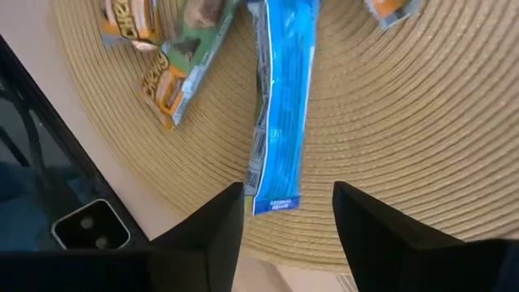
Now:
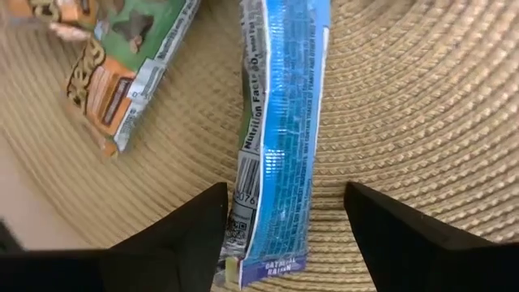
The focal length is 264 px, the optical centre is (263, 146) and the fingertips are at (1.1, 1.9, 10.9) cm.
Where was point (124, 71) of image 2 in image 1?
[180, 74]
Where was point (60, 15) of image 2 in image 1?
[138, 34]
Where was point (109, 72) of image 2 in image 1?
[171, 74]
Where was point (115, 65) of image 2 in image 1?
[175, 70]
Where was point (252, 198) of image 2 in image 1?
[262, 157]
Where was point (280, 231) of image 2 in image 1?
[279, 180]
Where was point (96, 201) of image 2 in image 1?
[157, 160]
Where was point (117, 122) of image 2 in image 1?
[174, 107]
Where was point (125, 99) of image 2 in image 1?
[180, 91]
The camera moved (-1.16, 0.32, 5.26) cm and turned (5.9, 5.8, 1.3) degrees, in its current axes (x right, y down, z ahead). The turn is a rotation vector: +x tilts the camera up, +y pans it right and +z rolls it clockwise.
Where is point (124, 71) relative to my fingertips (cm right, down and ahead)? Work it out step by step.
Same point in image 1: (180, 74)
Lens distortion: small
Without the rotation = (180, 74) rotated by (-5.9, -5.8, -1.3) degrees = (150, 103)
Shift in y = 103 − 71 = 32 px
Pixels from centre = 103 − 146 = -43 px
Depth = (focal length × move down − pixels from centre × move ahead) / shift = (264 × 0.32 − (-43) × 5.26) / 32 = (84.48 − (-226.18)) / 32 = 310.66 / 32 = 9.7 cm
Right of the camera = (x − centre x) × depth / focal length = (124 − 263) × 9.7 / 264 = -5.1 cm
Down from the camera = (y − centre y) × depth / focal length = (71 − 146) × 9.7 / 264 = -2.8 cm
Offset = (right, down, depth) − fingertips = (-5.1, -2.8, 9.7) − (1.1, 1.9, 10.9) = (-6.2, -4.7, -1.2) cm
Is that point where the fingertips would close? no
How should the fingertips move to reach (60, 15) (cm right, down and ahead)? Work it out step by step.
Same point in image 1: (138, 34)
Lens distortion: small
Without the rotation = (138, 34) rotated by (-5.9, -5.8, -1.3) degrees = (107, 63)
Shift in y = 63 − 15 = 48 px
Pixels from centre = 63 − 146 = -83 px
Depth = (focal length × move down − pixels from centre × move ahead) / shift = (264 × 0.32 − (-83) × 5.26) / 48 = (84.48 − (-436.58)) / 48 = 521.06 / 48 = 10.9 cm
Right of the camera = (x − centre x) × depth / focal length = (60 − 263) × 10.9 / 264 = -8.4 cm
Down from the camera = (y − centre y) × depth / focal length = (15 − 146) × 10.9 / 264 = -5.4 cm
Offset = (right, down, depth) − fingertips = (-8.4, -5.4, 10.9) − (1.1, 1.9, 10.9) = (-9.5, -7.3, 0.0) cm
Is that point where the fingertips would close? no
